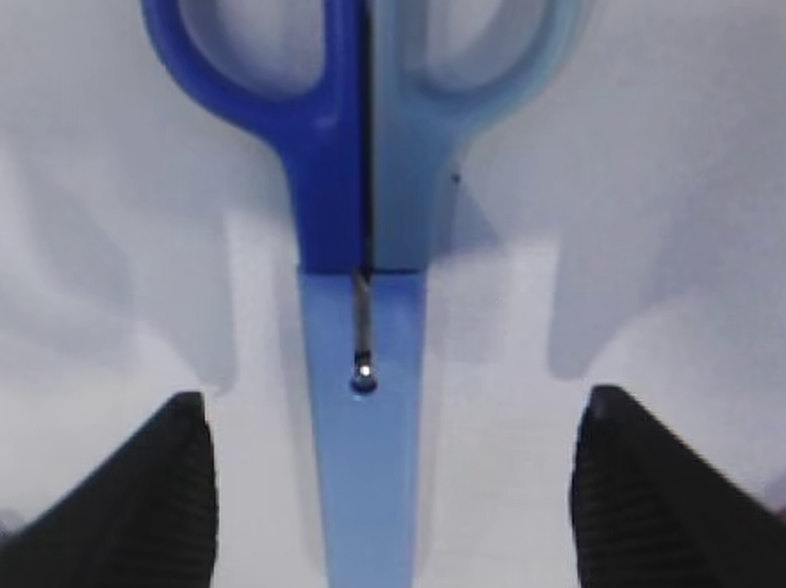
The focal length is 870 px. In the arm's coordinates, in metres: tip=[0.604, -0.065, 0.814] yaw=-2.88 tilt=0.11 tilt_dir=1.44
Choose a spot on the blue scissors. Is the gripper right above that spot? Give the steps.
Blue scissors: at (368, 282)
Spot straight below the gripper: (390, 371)
Offset right in the picture ≈ -0.003 m
Offset up in the picture ≈ 0.014 m
Picture right, in the arm's axes = (cos(yaw), sin(yaw)) = (cos(-2.88), sin(-2.88)) = (-0.966, -0.259)
Picture up, in the arm's axes = (-sin(yaw), cos(yaw)) = (0.259, -0.966)
Move = offset right × picture right + offset up × picture up = -0.003 × (-0.966, -0.259) + 0.014 × (0.259, -0.966) = (0.007, -0.013) m
New position = tip + move = (0.604, -0.065) + (0.007, -0.013) = (0.611, -0.078) m
Length of the move = √(0.007² + (-0.013)²) = 0.015 m
Lined up (within 0.02 m)? 0.015 < 0.02, so yes
